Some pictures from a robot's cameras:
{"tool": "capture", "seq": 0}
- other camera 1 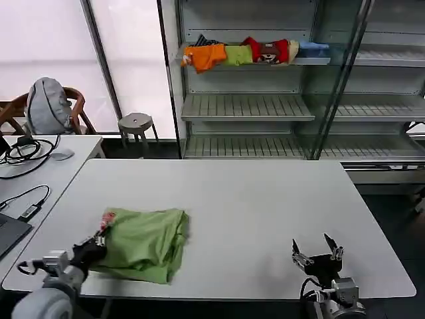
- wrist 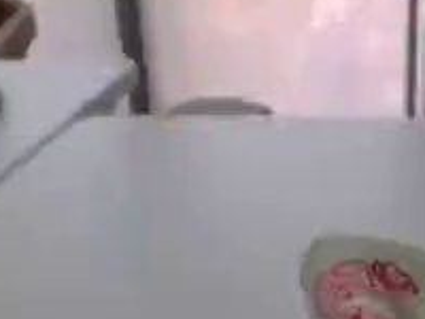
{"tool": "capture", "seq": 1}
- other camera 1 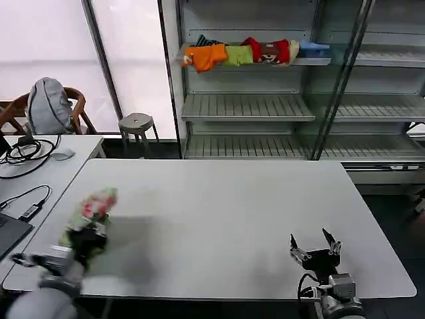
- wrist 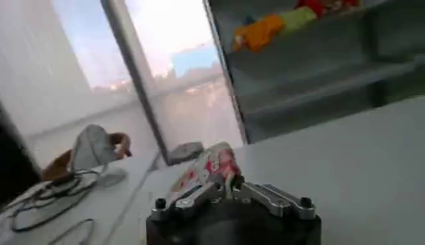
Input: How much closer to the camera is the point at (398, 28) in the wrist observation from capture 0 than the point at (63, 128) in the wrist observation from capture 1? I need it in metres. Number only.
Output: 0.25
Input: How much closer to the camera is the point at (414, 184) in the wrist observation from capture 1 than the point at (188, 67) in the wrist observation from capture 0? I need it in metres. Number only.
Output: 1.50
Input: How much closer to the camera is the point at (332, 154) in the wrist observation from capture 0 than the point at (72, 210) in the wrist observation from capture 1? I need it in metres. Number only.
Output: 0.08
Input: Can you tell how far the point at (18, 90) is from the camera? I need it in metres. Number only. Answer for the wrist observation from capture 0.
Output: 0.77
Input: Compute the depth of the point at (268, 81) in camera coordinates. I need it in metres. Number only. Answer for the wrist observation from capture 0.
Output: 1.78
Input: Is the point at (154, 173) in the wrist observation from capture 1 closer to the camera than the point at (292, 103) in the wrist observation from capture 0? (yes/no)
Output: Yes.
